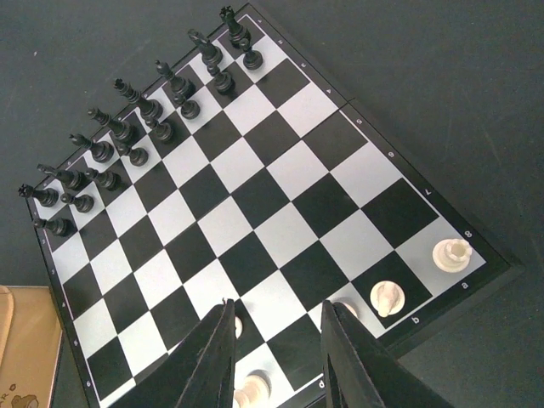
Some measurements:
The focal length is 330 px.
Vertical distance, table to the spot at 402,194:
0.016m
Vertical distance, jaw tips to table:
0.123m
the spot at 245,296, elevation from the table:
0.016m
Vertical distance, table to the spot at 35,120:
0.000m
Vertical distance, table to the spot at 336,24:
0.000m
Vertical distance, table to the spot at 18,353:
0.035m
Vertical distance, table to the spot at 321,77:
0.016m
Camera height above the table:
0.220m
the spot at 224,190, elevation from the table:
0.016m
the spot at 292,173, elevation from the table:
0.016m
